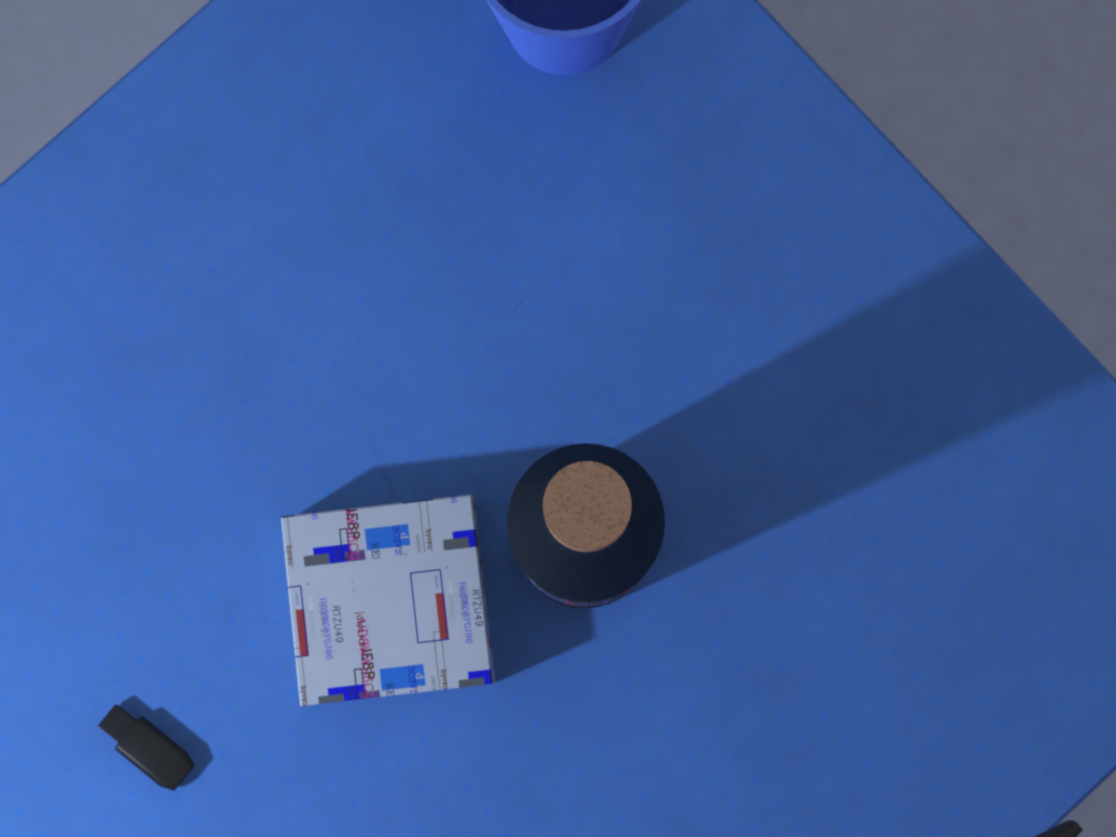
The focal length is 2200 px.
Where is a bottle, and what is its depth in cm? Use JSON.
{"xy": [586, 524], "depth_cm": 74.1}
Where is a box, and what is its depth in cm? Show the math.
Location: (387, 600)
Edges: (290, 611), (484, 588)
Size in the image = sqrt((484 - 290)^2 + (611 - 588)^2) = 195 px
Actual size ≈ 8.4 cm
Depth = focal length * actual size / size in the image = 2200 * 8.4 / 195 = 94.8 cm
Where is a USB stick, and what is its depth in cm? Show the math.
Location: (148, 748)
Edges: (107, 715), (184, 778)
Size in the image = sqrt((184 - 107)^2 + (778 - 715)^2) = 99 px
Actual size ≈ 4.4 cm
Depth = focal length * actual size / size in the image = 2200 * 4.4 / 99 = 97.8 cm
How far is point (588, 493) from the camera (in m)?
0.742
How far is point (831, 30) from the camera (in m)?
1.873
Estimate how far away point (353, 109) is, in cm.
99.3
